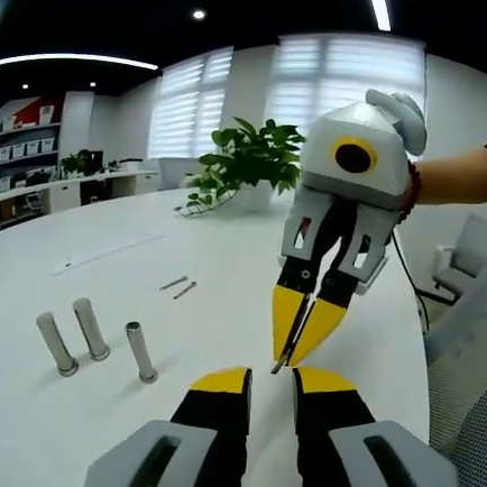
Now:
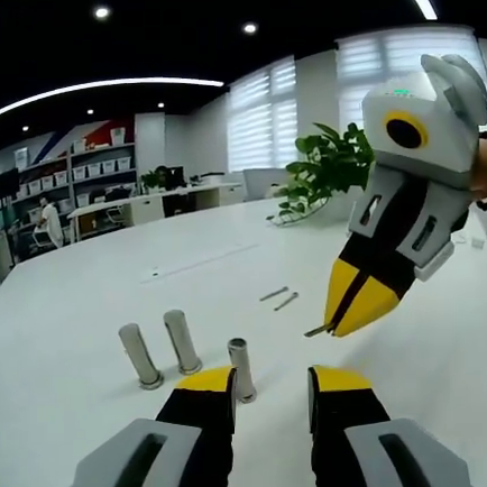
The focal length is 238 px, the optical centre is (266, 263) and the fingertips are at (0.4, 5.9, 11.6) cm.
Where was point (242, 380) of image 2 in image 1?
[140, 361]
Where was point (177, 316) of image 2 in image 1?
[85, 304]
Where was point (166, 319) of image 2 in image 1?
[75, 306]
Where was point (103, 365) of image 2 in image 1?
[26, 355]
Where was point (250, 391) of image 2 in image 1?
[151, 371]
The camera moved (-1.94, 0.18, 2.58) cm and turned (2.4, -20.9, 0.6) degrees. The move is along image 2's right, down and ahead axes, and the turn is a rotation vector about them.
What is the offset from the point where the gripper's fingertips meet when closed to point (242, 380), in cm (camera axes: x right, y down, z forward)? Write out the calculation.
In image 1: (140, 361)
Lens distortion: too large to triangulate
Estimated depth ≈ 17.1 cm
Right of the camera ≈ -1.9 cm
Down from the camera ≈ 9.2 cm
From the fingertips = (right, down, depth) − fingertips = (-1.9, 9.2, 17.1) − (0.4, 5.9, 11.6) = (-2.3, 3.3, 5.5) cm
Between the fingers? no
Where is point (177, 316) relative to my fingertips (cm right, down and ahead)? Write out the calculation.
In image 1: (85, 304)
Lens distortion: too large to triangulate
Estimated depth ≈ 19.1 cm
Right of the camera ≈ -7.6 cm
Down from the camera ≈ 4.6 cm
From the fingertips = (right, down, depth) − fingertips = (-7.6, 4.6, 19.1) − (0.4, 5.9, 11.6) = (-8.0, -1.3, 7.5) cm
Between the fingers? no
